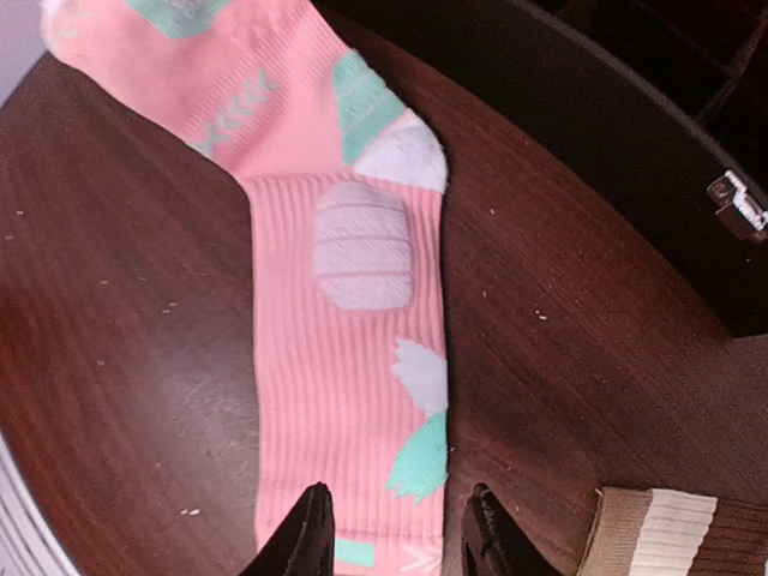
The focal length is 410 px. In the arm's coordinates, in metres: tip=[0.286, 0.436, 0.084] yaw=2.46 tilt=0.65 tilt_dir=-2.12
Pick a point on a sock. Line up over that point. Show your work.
Sock: pixel (252, 81)
Where the gripper would land: (414, 455)
Offset right in the picture: about -0.065 m
Offset up in the picture: about 0.160 m
Picture right, in the arm's axes = (cos(yaw), sin(yaw)) = (cos(2.46), sin(2.46)) = (-0.777, 0.630)
Picture up, in the arm's axes = (-sin(yaw), cos(yaw)) = (-0.630, -0.777)
Move = offset right * picture right + offset up * picture up = -0.065 * (-0.777, 0.630) + 0.160 * (-0.630, -0.777) = (-0.050, -0.165) m
New position = tip + move = (0.286, 0.436) + (-0.050, -0.165) = (0.236, 0.271) m
Length of the move = sqrt((-0.050)^2 + (-0.165)^2) = 0.172 m
Lined up already (within 0.02 m)? 0.172 >= 0.02, so no
